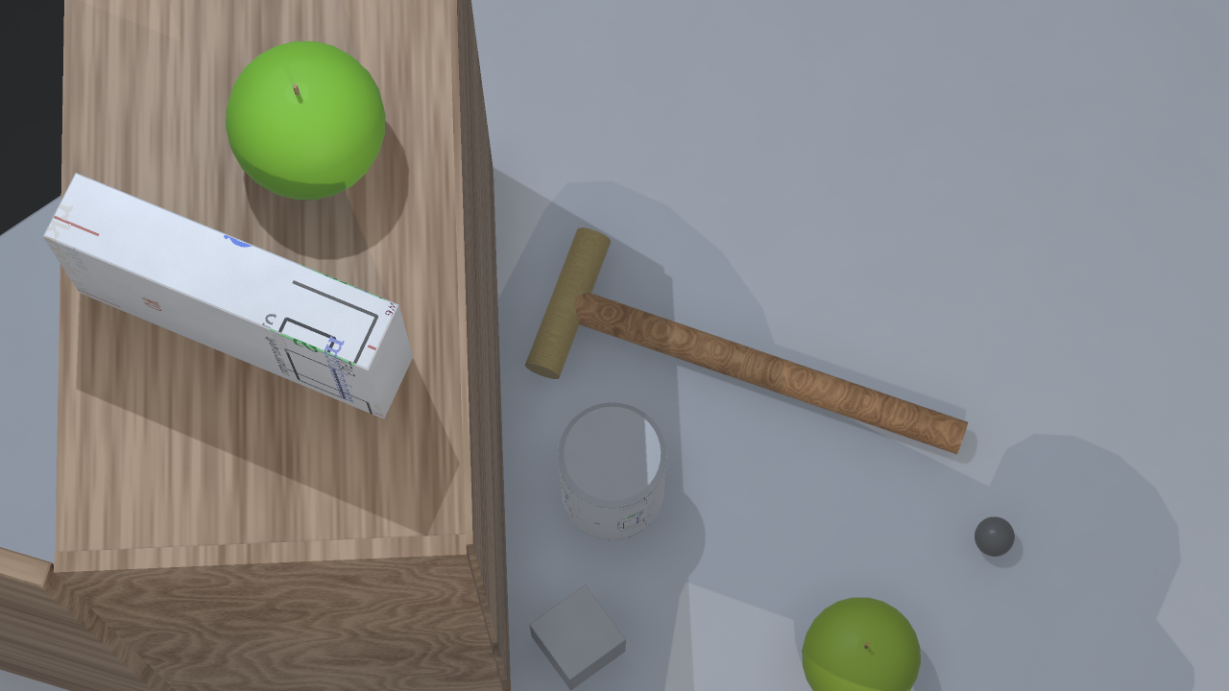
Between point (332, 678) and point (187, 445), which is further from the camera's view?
point (332, 678)

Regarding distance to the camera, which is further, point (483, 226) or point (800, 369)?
point (800, 369)

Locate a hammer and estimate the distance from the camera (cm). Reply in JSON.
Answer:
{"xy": [714, 353], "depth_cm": 188.8}

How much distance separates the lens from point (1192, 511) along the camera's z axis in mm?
1880

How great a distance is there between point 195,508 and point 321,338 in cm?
13.6

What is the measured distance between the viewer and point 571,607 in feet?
5.95

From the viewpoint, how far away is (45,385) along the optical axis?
190.8 centimetres

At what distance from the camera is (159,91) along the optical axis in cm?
142.7

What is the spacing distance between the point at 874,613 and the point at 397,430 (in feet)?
1.73

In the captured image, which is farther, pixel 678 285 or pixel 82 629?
pixel 678 285

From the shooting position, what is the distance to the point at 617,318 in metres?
1.90

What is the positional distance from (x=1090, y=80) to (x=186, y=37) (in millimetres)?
802

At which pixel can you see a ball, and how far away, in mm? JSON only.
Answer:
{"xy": [994, 536], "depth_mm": 1846}

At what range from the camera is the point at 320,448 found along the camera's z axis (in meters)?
1.37

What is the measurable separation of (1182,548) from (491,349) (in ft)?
1.72

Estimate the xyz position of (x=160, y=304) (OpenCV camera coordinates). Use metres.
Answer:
(-0.232, -0.021, 1.338)

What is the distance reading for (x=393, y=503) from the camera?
1.36 meters

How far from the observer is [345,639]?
5.155ft

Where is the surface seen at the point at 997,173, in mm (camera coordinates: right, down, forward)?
(285, -129, 1954)
